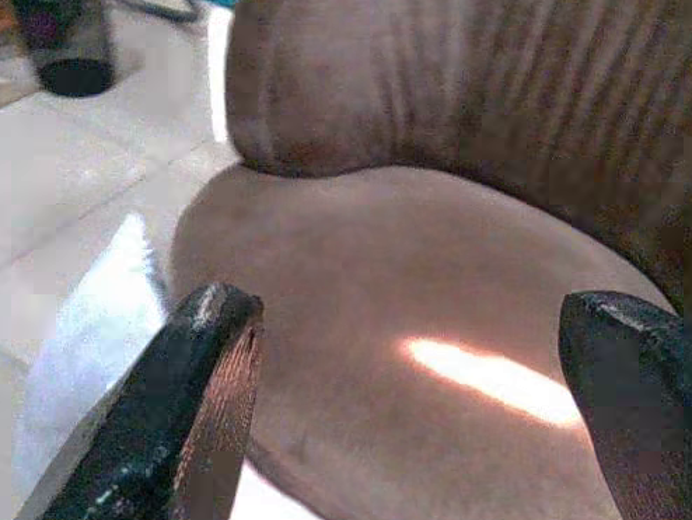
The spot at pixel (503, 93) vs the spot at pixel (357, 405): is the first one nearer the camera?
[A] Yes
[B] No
B
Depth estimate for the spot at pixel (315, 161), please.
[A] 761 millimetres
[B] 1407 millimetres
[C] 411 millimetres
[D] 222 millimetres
A
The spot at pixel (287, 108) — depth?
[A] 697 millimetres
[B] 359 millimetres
A
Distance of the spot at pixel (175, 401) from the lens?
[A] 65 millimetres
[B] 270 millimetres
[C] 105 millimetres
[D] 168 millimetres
A
